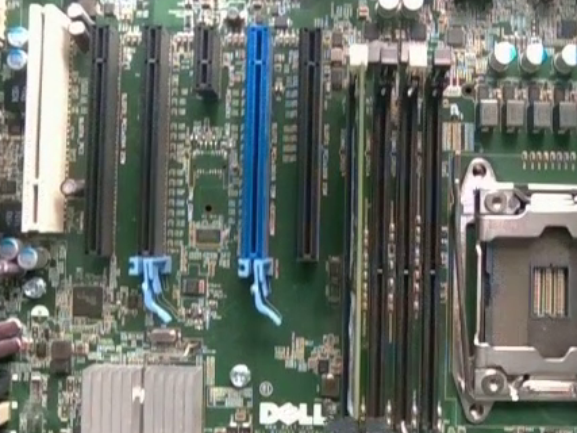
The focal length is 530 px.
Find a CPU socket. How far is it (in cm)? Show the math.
Location: (547, 283)
Opposite edges: (551, 401), (555, 184)
Apparent size = √((555 − 551)² + (401 − 184)²) = 217 px
Real size ≈ 8.5 cm
Distance = focal length × real size / apparent size = 530 × 8.5 / 217 = 20.8 cm
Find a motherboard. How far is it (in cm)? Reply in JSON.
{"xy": [314, 188], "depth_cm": 20.9}
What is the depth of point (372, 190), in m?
0.21
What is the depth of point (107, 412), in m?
0.20
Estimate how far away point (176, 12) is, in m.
0.21
